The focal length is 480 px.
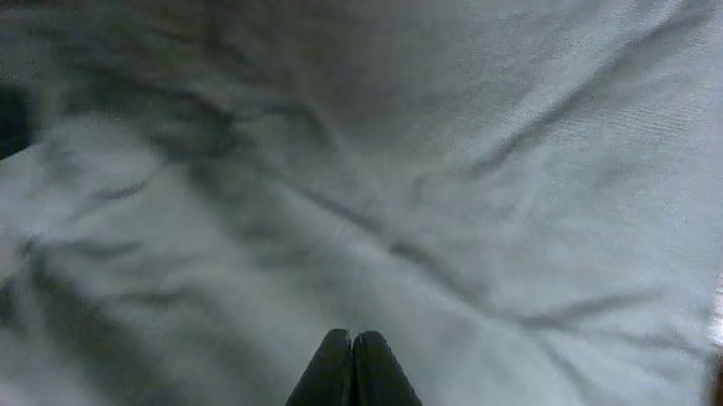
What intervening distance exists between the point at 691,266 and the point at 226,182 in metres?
0.170

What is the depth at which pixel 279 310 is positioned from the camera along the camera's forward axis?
18.5 centimetres

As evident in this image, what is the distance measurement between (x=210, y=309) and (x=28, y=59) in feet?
0.472

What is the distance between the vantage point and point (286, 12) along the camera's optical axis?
18.0 centimetres

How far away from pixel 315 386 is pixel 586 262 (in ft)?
0.429

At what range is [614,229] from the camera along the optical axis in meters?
0.165

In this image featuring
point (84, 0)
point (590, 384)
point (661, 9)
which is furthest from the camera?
point (84, 0)

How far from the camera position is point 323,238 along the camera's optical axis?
0.621 feet

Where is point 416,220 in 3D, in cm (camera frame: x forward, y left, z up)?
(18.3, -2.1, -0.7)

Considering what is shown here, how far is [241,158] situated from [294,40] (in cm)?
5.2

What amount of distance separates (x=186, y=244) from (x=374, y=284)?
7.6 cm

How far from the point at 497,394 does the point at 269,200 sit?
114 millimetres

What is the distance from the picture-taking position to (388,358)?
0.259 feet

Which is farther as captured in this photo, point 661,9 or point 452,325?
point 452,325

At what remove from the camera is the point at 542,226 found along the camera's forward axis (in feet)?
0.560

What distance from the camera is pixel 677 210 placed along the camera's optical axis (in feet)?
0.520

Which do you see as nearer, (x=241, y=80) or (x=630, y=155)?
(x=630, y=155)

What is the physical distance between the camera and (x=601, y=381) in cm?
17.5

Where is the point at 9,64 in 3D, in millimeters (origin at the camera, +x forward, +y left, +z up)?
(214, 163, 64)

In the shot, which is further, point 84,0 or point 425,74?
point 84,0

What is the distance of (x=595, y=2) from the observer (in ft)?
0.502

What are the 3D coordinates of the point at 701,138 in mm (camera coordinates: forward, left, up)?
(153, -109, 21)

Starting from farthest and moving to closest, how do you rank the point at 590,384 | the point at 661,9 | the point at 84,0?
the point at 84,0 → the point at 590,384 → the point at 661,9
